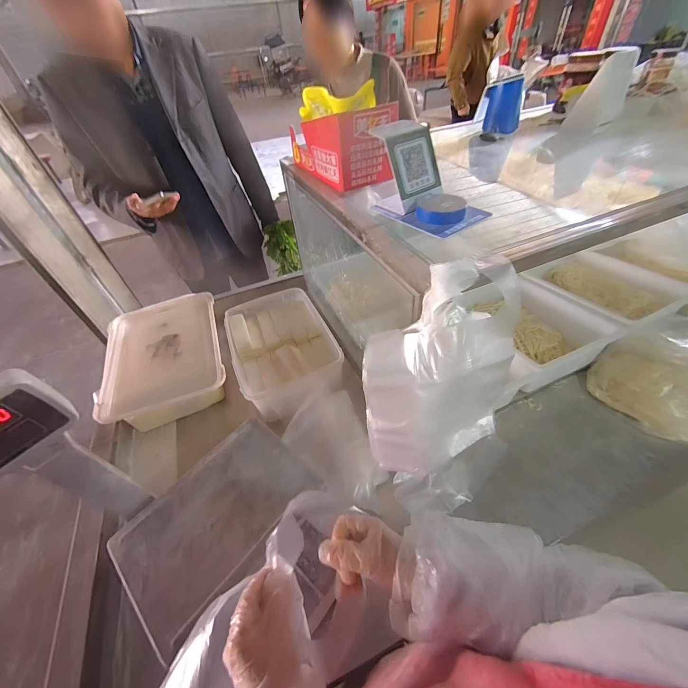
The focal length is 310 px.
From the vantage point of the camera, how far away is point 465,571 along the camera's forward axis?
0.954 feet

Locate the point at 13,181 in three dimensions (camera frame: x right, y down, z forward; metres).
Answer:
(-0.790, -0.390, 0.731)

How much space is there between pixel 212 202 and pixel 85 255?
425mm

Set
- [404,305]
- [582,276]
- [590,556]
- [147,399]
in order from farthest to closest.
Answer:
1. [582,276]
2. [147,399]
3. [404,305]
4. [590,556]

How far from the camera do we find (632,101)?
911mm

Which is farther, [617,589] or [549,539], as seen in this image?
[549,539]

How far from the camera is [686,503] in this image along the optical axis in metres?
1.370

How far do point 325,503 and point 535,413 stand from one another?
0.586 meters

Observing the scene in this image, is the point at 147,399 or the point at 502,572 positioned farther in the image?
the point at 147,399

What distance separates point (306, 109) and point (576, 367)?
2.798 feet

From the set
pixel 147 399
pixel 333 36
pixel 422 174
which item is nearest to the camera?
pixel 422 174

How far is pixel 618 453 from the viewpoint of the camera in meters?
0.658

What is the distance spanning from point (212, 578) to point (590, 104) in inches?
51.55

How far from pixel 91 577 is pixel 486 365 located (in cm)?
71.8

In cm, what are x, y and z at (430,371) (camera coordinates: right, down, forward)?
(10.9, 3.5, 38.7)

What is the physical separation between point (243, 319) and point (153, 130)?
0.673 metres

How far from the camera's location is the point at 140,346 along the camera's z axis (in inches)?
31.25

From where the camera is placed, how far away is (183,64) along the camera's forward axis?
939 mm

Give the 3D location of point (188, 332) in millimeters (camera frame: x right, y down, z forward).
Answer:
(-417, -30, 820)

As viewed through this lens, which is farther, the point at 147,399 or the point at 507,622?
the point at 147,399

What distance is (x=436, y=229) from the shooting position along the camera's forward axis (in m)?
0.468

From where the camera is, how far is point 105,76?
0.866 meters

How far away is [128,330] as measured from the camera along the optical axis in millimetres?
835
